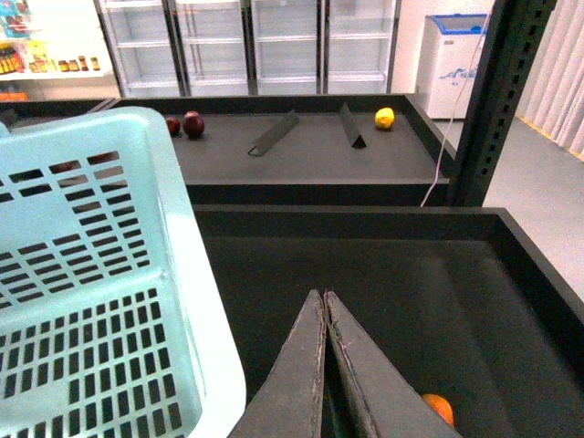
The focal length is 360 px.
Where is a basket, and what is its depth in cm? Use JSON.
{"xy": [91, 275], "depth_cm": 35.9}
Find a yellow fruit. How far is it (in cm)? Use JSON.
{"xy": [384, 118], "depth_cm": 122.6}
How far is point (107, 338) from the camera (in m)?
0.351
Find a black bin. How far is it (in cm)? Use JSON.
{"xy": [511, 275], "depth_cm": 66.4}
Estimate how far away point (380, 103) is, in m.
1.374
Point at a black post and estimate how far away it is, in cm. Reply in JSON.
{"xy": [497, 91], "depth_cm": 59.5}
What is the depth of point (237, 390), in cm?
14.3
